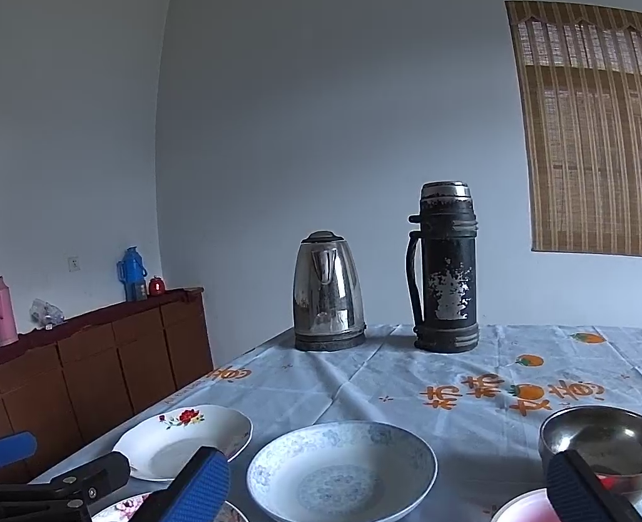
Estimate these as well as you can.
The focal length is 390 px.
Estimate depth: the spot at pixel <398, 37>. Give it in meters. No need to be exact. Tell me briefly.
The camera is 2.0 m from the spot at pixel <398, 37>.
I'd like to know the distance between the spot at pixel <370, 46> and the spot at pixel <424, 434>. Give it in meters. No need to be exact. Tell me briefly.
It's about 2.2 m.
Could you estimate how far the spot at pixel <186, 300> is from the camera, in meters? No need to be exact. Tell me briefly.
Depth: 2.5 m.
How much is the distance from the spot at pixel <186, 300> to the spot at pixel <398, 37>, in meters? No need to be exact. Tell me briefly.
roughly 2.1 m
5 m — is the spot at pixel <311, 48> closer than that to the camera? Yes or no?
yes
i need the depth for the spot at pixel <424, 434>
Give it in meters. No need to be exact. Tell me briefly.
0.4 m or so.
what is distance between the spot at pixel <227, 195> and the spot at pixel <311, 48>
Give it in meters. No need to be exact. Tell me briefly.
1.1 m or so.
